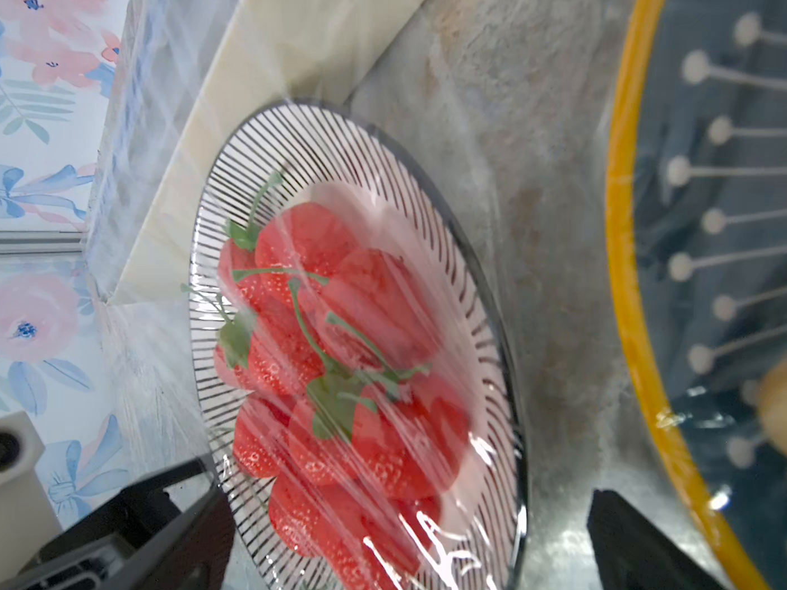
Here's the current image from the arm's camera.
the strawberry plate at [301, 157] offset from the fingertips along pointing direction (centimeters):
9
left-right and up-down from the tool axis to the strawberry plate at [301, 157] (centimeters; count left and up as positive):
(5, 7)
